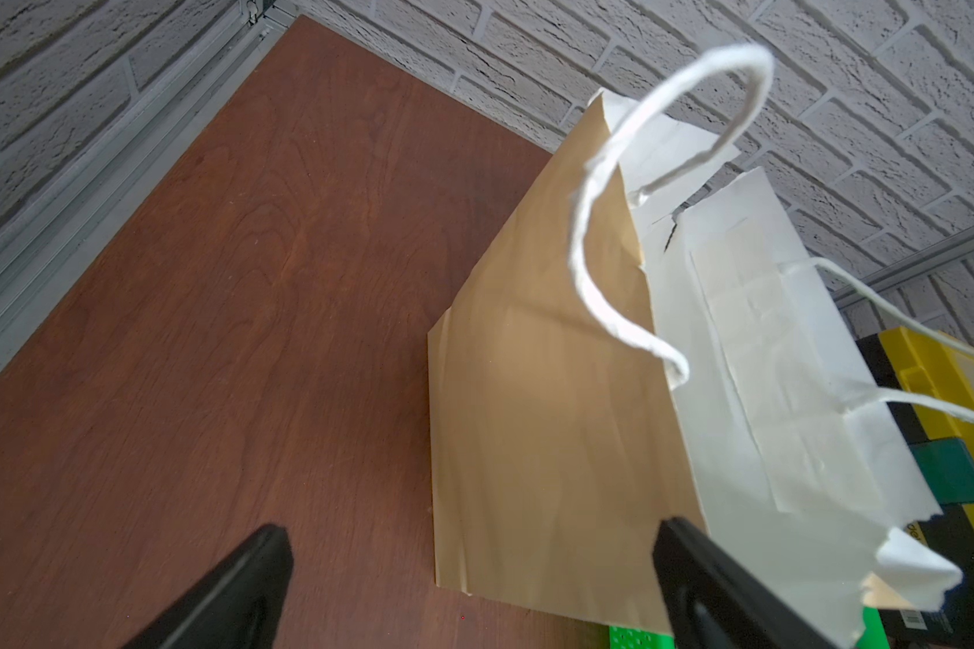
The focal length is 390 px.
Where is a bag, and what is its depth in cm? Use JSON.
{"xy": [579, 442], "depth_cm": 16.9}
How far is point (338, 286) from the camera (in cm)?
37.3
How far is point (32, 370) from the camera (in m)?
0.258
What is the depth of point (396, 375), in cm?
36.0
